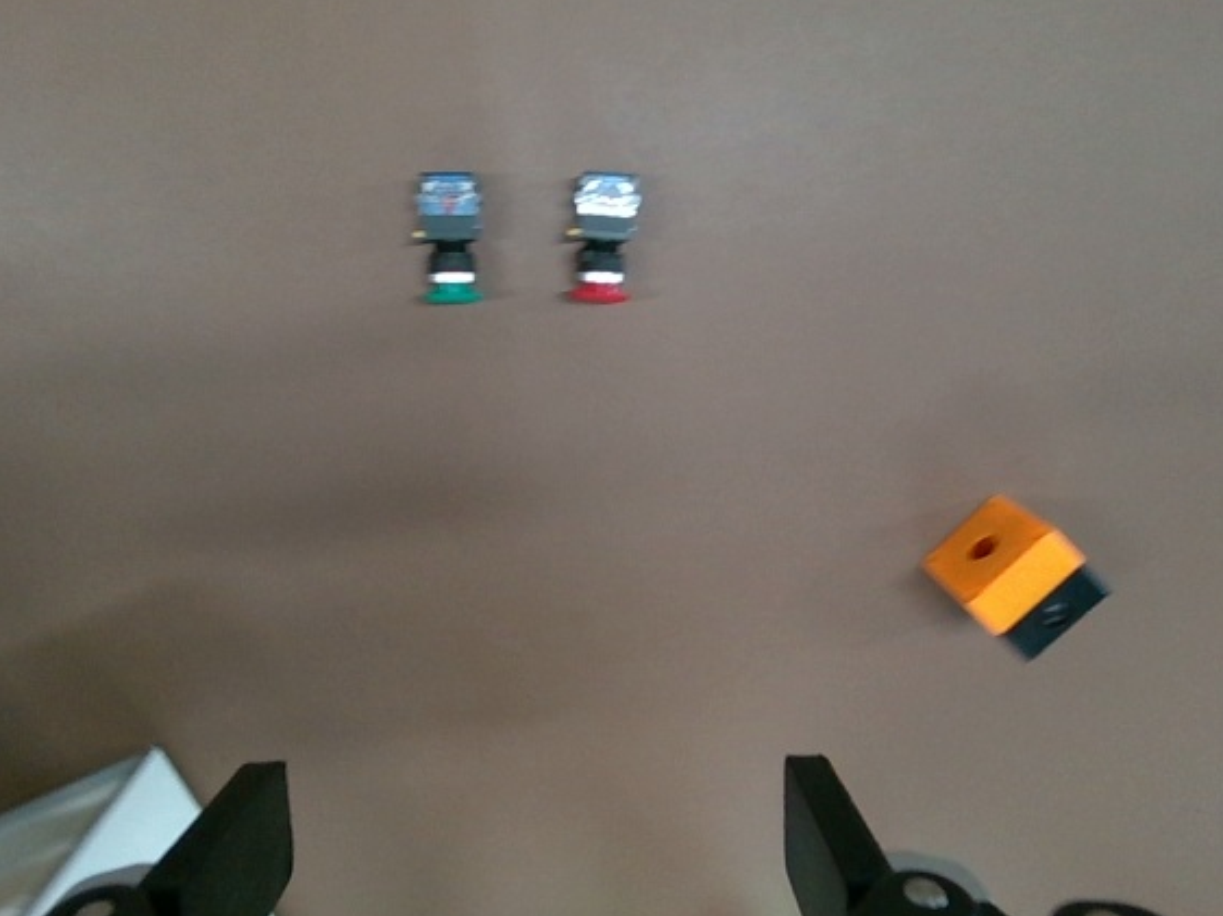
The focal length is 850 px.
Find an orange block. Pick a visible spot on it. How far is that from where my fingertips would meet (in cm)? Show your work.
Where the fingertips would meet: at (537, 773), depth ≈ 16.4 cm
Orange block: at (1006, 573), depth ≈ 54.3 cm
Forward = object depth - fingertip depth = 54.3 - 16.4 = 37.9 cm
Right of the fingertips ≈ 27.9 cm
Down from the fingertips ≈ 0.9 cm
Straight-line distance = sqrt(forward^2 + right^2 + down^2) = sqrt(37.9^2 + 27.9^2 + 0.9^2) = 47.1 cm
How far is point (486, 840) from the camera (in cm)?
67.4
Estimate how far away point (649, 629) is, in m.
0.627
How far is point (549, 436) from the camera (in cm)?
58.2
